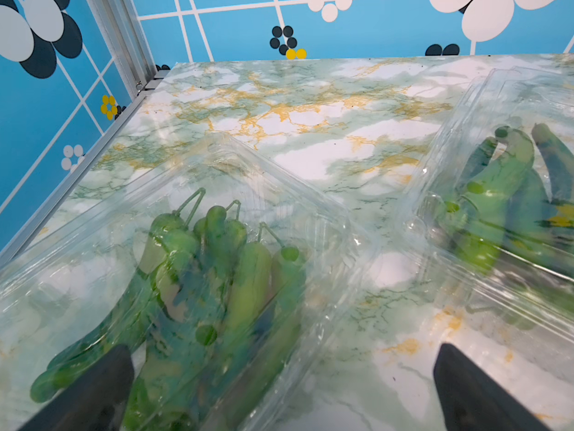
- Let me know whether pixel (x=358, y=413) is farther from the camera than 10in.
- No.
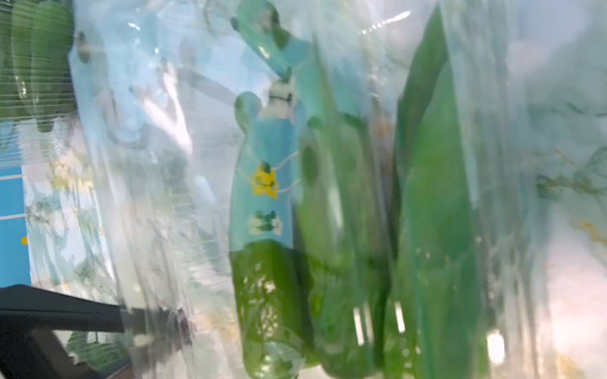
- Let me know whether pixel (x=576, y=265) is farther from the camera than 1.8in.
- Yes.
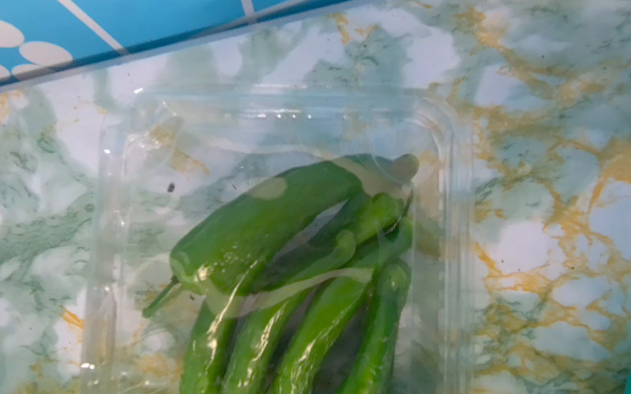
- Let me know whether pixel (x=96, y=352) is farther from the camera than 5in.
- Yes.
